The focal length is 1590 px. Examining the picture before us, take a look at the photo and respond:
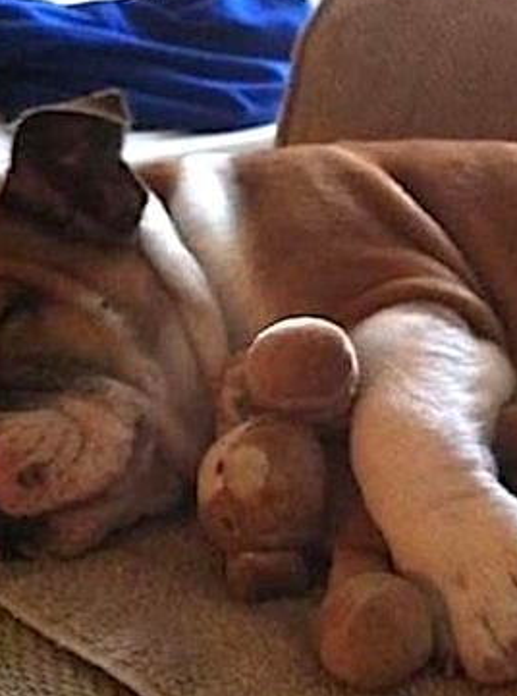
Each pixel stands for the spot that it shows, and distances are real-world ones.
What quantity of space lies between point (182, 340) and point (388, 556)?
0.70 feet

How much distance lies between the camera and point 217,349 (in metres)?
1.02

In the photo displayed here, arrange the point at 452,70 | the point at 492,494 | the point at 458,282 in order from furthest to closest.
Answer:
the point at 452,70, the point at 458,282, the point at 492,494

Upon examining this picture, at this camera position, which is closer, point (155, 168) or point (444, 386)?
point (444, 386)

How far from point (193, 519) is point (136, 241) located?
0.18m

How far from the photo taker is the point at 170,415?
986 mm

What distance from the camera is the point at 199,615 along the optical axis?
35.1 inches

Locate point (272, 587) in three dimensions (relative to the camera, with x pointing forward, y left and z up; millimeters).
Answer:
(904, -8, -134)

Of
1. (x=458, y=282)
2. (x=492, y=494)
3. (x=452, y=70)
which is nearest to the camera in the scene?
(x=492, y=494)

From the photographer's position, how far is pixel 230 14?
2.06 m

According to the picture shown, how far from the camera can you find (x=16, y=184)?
101cm

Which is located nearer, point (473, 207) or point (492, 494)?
point (492, 494)

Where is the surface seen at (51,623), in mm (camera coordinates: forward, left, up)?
(892, 114, -151)

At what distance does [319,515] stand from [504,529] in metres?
0.13

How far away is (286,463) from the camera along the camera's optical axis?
897 millimetres

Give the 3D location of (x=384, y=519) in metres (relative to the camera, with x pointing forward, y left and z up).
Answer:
(0.88, -0.07, -0.09)

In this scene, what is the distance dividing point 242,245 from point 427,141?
199 millimetres

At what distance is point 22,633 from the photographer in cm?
90

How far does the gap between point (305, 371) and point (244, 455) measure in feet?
0.19

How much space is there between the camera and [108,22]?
205cm

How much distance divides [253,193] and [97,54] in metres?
0.95

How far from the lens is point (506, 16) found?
4.14 feet

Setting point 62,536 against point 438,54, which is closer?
point 62,536
